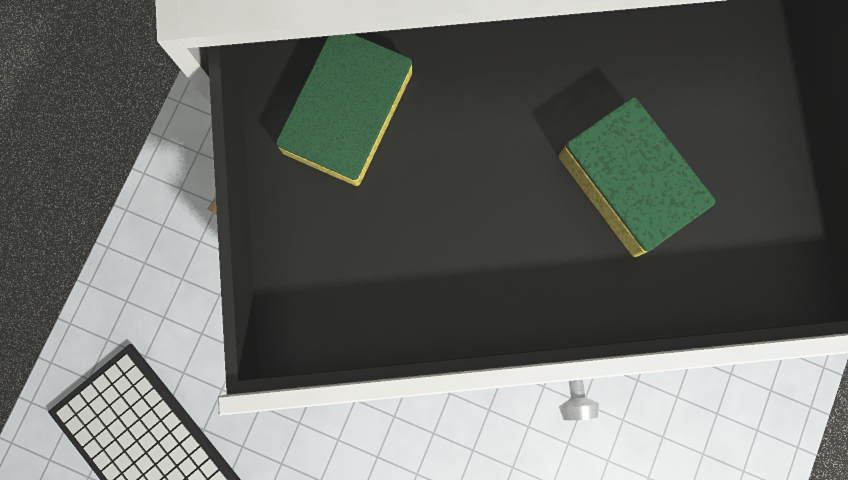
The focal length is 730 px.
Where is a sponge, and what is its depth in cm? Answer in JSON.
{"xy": [635, 177], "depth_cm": 52.8}
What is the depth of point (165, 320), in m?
0.954
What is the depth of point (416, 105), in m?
0.573
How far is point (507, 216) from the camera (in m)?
0.560
